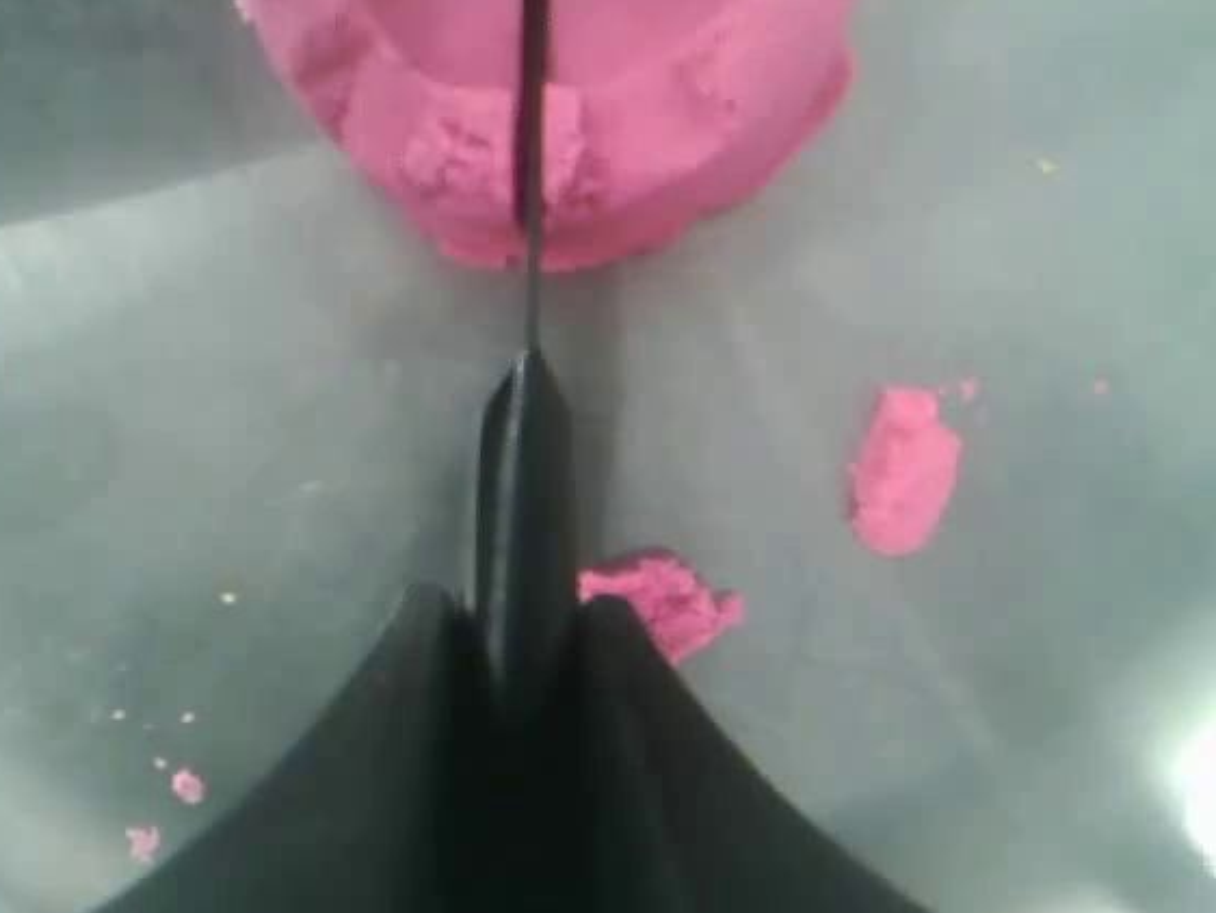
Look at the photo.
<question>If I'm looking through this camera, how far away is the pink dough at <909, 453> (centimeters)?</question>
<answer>13.6 cm.</answer>
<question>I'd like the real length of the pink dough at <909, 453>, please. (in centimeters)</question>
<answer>2.1 cm.</answer>
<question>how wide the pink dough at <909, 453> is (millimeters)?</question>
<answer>13 mm.</answer>
